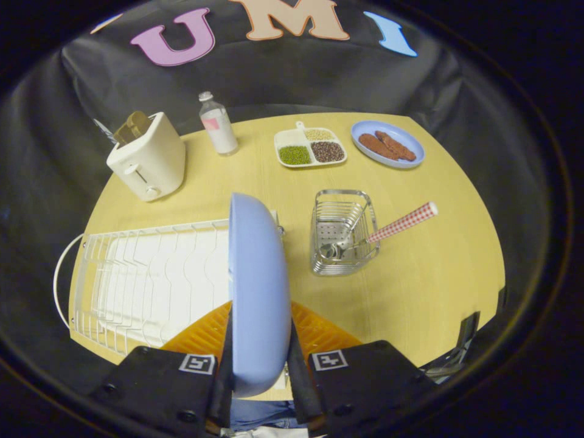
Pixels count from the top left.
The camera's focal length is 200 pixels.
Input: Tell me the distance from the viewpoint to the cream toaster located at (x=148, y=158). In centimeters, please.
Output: Its depth is about 30.5 cm.
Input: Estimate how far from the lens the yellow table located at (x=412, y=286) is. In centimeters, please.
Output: It's roughly 26.8 cm from the lens.
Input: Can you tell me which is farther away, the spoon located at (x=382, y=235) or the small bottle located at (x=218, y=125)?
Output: The small bottle is further away.
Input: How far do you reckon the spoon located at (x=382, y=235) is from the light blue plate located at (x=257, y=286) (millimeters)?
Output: I get 153 mm.
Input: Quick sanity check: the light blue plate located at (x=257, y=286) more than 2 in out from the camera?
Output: Yes.
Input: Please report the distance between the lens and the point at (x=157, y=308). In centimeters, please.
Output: About 25.1 cm from the camera.
